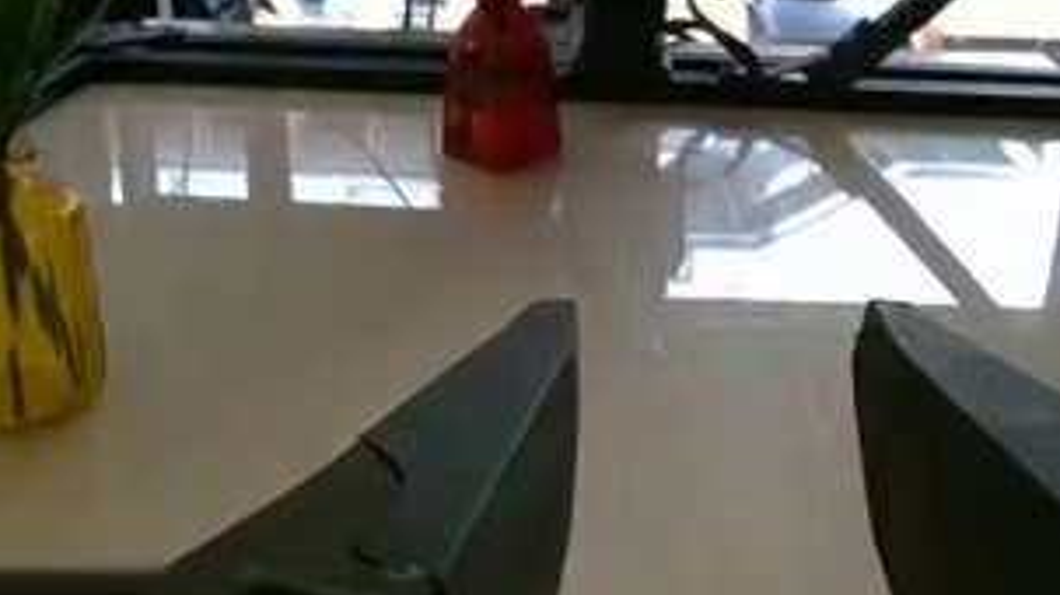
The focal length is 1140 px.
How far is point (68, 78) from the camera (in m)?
0.745
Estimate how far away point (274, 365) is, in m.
0.442
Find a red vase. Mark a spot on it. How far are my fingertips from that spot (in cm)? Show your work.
Where the fingertips would meet: at (727, 349), depth ≈ 11.0 cm
Red vase: at (498, 92), depth ≈ 63.0 cm
Ahead = object depth − fingertip depth = 63.0 − 11.0 = 52.0 cm
Right of the fingertips ≈ -7.9 cm
Down from the fingertips ≈ -5.2 cm
Total distance = √(ahead² + right² + down²) = √(52.0² + (-7.9)² + (-5.2)²) = 52.9 cm
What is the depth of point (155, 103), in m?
0.718
